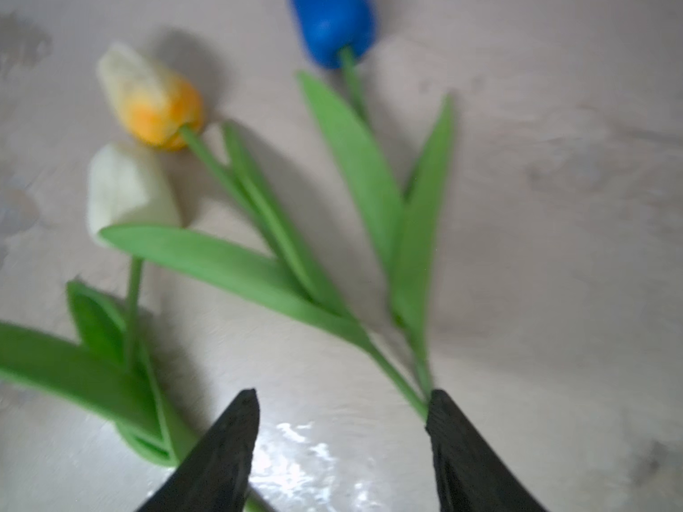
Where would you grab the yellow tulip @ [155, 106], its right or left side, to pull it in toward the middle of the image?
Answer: Right
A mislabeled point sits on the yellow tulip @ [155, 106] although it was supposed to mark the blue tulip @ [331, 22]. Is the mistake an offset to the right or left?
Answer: Left
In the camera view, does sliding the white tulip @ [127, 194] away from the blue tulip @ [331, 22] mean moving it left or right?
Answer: Left
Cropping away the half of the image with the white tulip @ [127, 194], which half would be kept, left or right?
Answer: Right
